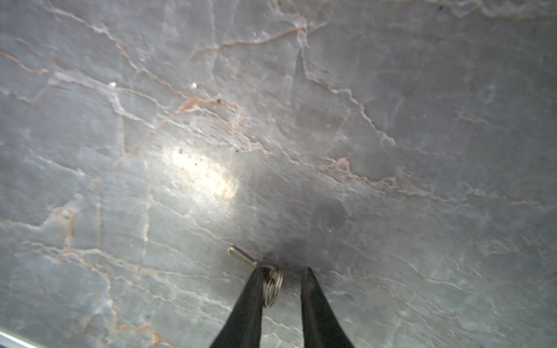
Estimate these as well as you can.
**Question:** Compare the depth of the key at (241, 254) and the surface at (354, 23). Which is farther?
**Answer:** The key at (241, 254).

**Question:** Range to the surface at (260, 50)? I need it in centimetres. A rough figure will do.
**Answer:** ~8 centimetres.

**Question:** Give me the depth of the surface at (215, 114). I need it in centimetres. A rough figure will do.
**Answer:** ~8 centimetres.

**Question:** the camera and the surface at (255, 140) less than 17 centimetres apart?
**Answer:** Yes.

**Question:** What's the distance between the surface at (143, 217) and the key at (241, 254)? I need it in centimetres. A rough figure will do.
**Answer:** ~5 centimetres.

